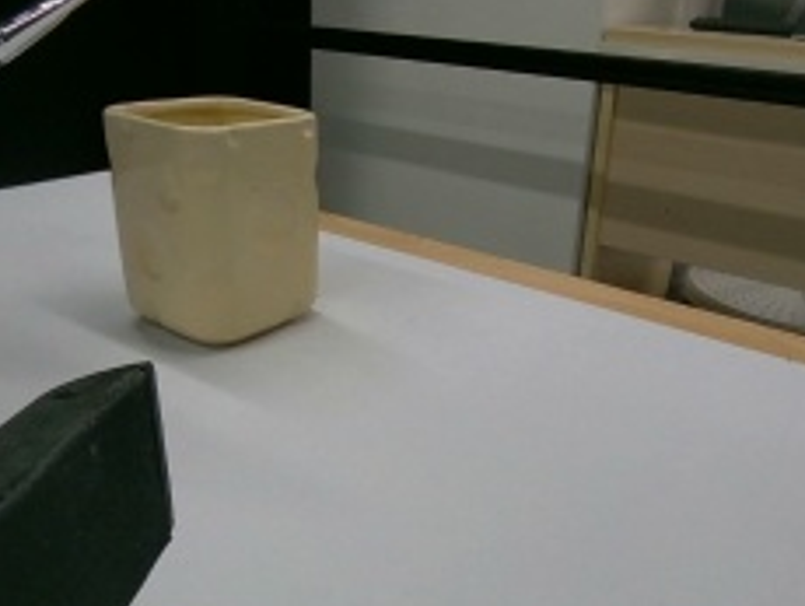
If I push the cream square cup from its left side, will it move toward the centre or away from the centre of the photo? toward the centre
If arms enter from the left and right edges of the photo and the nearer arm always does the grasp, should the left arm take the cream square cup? yes
